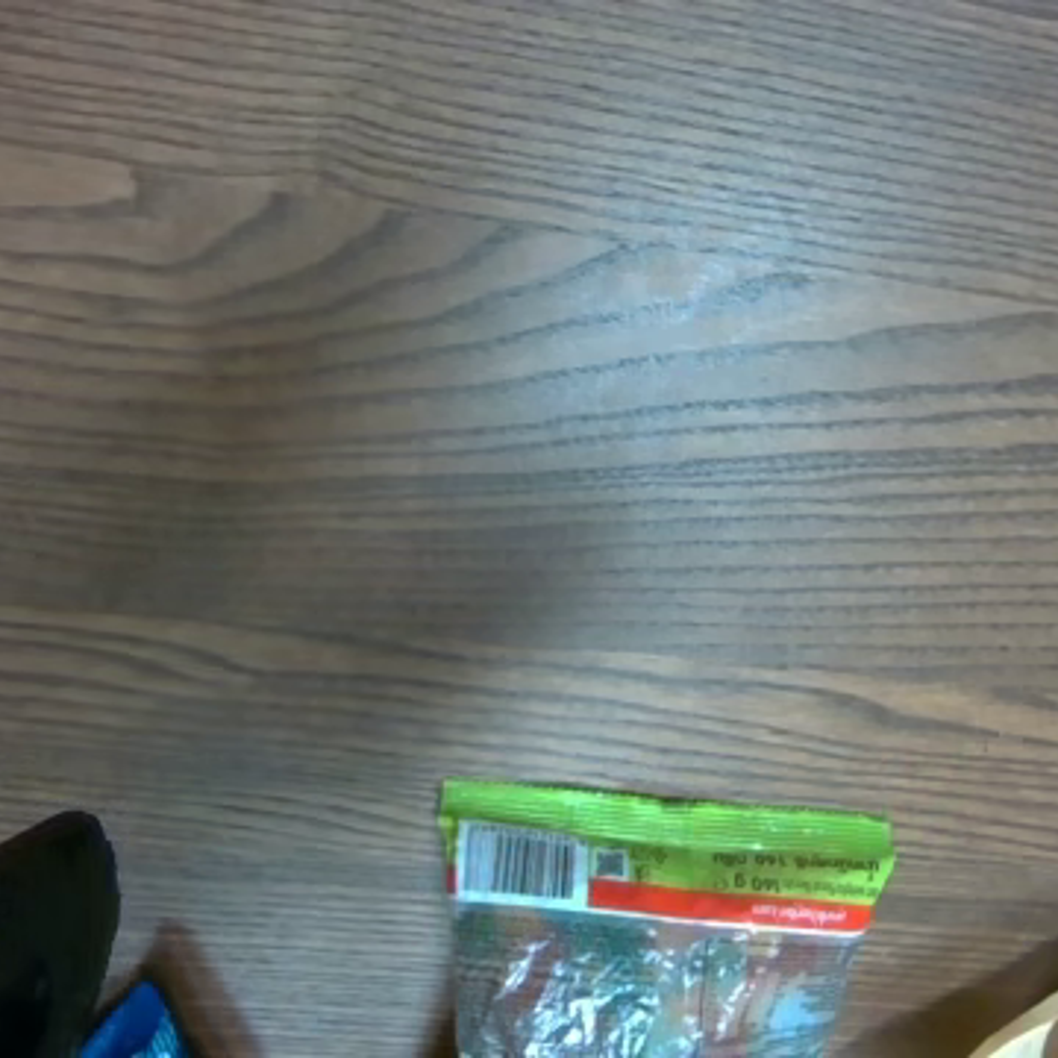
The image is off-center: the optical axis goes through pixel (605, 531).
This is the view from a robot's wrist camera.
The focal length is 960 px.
<question>In the camera's frame, with x right, y down, z forward, what is the (x, y, z) position of the barcode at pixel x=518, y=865 in centimeters?</question>
<answer>(-2.4, 9.6, 27.5)</answer>
<question>position of the QR code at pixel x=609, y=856 wrt camera, x right, y down, z forward, units centimeters?</question>
<answer>(0.2, 9.6, 28.1)</answer>
<question>xyz of the packet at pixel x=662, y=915 relative to the camera, in centimeters, axes x right, y down, z forward.</question>
<answer>(1.7, 11.0, 27.3)</answer>
